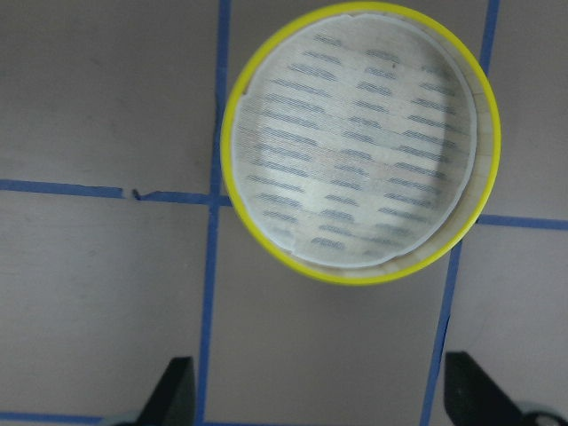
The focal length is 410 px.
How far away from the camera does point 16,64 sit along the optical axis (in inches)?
13.83

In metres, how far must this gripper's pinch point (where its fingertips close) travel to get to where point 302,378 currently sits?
0.289

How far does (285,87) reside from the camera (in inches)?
13.44

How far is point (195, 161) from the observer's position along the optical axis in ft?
1.238

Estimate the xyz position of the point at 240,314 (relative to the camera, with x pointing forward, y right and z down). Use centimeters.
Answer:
(40.8, -4.8, 10.4)

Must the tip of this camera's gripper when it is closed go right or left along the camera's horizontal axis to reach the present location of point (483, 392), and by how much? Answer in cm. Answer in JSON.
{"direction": "right", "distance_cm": 4.5}

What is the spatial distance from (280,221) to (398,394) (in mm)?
233

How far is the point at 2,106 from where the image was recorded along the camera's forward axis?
357 mm

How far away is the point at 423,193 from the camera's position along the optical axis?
15.00 inches

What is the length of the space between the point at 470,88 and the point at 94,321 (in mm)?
407

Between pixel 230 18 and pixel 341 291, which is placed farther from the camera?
pixel 341 291

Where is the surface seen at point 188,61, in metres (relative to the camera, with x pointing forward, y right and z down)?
(0.360, -0.088, -0.130)

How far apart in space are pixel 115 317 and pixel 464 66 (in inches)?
15.37

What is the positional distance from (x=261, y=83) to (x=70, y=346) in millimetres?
315

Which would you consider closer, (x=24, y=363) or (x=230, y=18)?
(x=230, y=18)

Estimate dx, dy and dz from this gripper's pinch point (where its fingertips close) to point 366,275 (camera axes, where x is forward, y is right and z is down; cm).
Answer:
(20.4, 5.8, -0.2)

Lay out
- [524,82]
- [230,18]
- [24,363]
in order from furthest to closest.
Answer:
[24,363] → [524,82] → [230,18]

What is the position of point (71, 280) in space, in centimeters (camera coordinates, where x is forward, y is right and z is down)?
(39.2, -20.9, 6.7)

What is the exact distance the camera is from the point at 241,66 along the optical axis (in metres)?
0.365

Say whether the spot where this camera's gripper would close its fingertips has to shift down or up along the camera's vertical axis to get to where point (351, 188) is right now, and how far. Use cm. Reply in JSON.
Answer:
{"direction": "up", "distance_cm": 8.0}

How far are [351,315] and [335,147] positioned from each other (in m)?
0.171

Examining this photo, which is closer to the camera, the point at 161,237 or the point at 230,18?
the point at 230,18

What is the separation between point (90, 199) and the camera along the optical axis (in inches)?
14.86

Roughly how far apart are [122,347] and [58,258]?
107 mm

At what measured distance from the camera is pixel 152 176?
1.236 feet

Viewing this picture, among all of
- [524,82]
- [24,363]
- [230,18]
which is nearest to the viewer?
[230,18]

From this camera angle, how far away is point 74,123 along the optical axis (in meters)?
0.364
